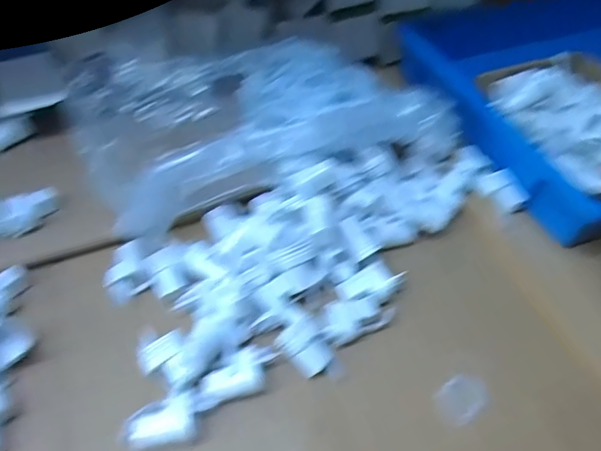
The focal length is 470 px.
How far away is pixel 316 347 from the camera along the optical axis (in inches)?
15.85

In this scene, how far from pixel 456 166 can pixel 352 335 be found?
24.7cm

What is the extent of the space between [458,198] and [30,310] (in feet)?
1.439

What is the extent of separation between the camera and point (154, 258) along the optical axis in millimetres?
442

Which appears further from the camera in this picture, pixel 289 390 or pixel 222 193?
pixel 222 193

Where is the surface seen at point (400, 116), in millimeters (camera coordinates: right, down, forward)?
(105, -115, 495)

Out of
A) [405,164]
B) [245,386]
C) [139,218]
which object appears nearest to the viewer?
[245,386]

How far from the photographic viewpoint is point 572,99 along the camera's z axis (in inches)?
22.01

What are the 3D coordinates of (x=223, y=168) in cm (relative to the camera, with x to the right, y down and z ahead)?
(-7.5, -5.6, 45.1)

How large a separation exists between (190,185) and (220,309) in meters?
0.126

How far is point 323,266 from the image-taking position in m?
0.440

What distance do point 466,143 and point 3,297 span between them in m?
0.499

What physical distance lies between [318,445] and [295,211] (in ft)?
0.668

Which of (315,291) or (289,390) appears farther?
(315,291)

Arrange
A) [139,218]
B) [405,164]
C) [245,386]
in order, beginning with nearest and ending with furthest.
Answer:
[245,386] < [139,218] < [405,164]

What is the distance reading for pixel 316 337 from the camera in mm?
405

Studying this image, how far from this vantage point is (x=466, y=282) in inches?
21.71

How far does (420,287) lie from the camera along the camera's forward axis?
571mm

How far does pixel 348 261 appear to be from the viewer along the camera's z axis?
1.489 ft

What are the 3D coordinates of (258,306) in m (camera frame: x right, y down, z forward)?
(-0.038, 0.072, 0.415)

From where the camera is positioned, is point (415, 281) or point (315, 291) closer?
point (315, 291)

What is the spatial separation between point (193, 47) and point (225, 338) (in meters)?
0.411

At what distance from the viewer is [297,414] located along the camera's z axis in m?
0.386
